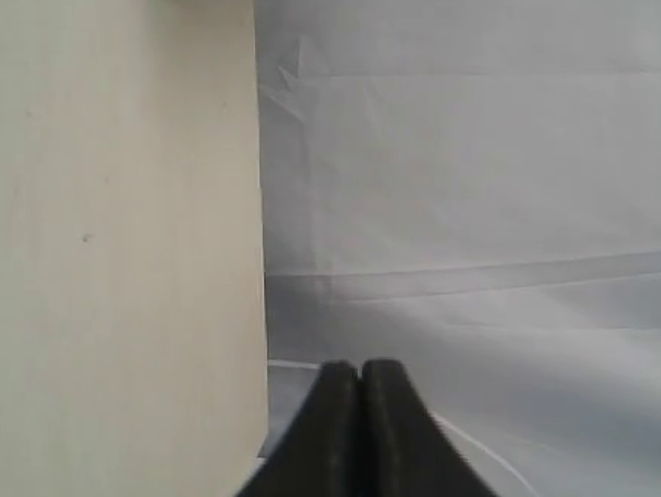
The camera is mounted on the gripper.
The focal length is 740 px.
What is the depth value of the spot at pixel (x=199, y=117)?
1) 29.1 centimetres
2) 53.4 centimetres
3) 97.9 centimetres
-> 2)
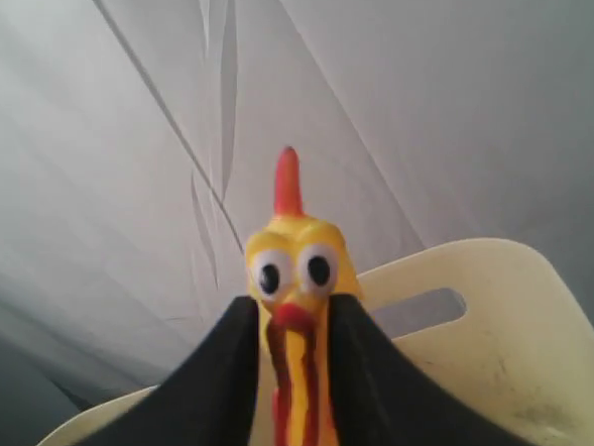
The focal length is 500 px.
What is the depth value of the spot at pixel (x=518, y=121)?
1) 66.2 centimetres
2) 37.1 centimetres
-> 2)
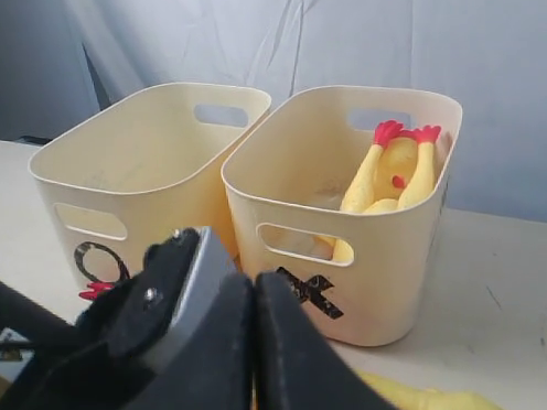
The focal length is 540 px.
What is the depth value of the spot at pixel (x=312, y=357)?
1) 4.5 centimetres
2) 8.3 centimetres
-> 2)
